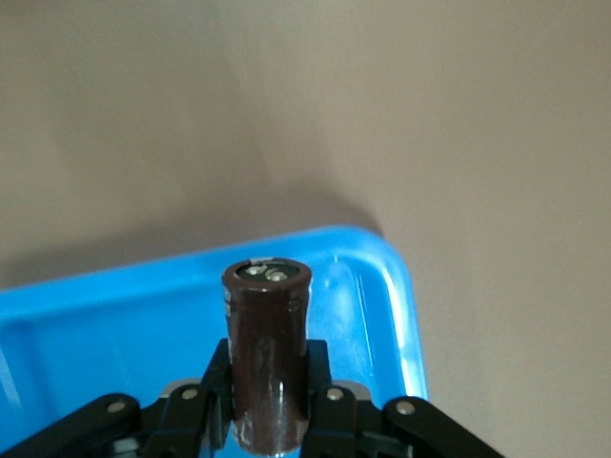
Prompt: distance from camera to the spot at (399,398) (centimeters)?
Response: The spot at (399,398) sits about 11.6 centimeters away.

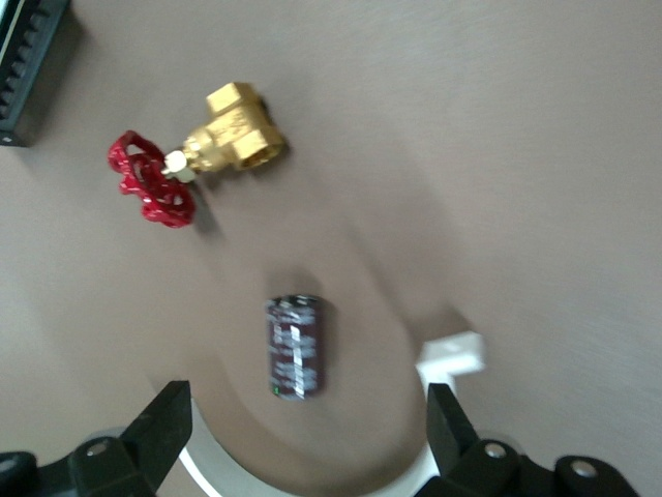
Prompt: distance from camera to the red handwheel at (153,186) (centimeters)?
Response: The red handwheel at (153,186) sits about 18.9 centimeters away.

